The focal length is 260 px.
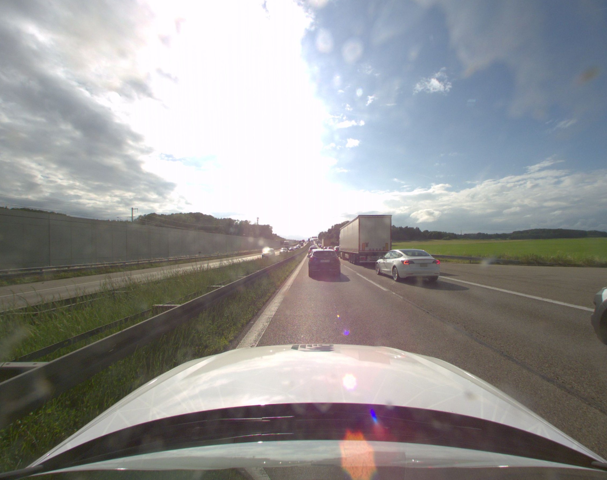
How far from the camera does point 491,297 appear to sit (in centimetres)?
745

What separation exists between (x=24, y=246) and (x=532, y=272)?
37.7m

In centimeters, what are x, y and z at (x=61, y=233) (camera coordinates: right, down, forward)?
(-2389, -66, 2622)

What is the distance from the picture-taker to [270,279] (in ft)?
31.3

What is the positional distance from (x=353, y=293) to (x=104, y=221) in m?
34.6

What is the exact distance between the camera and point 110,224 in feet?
107

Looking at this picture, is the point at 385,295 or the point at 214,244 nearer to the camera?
the point at 385,295

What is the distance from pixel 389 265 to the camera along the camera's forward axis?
12.3m

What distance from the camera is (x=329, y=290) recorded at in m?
9.34

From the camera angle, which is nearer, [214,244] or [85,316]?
[85,316]

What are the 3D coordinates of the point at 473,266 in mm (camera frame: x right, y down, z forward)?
(12592, 1945, 18803)

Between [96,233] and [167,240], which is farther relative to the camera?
[167,240]

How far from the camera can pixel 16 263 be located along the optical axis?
2224 cm

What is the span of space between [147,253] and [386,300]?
4104 centimetres

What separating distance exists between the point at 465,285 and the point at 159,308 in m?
10.4

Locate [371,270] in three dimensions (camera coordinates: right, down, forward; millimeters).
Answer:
(4576, 1974, 17112)

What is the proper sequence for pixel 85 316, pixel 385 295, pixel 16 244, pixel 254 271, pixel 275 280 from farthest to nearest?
pixel 16 244, pixel 275 280, pixel 254 271, pixel 385 295, pixel 85 316

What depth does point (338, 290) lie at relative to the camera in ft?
30.3

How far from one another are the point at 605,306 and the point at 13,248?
33583 mm

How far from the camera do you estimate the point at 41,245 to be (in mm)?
24230

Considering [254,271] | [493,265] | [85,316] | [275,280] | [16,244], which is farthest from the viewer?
[16,244]

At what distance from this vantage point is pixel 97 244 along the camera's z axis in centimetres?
3040

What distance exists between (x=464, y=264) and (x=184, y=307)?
24.0 m
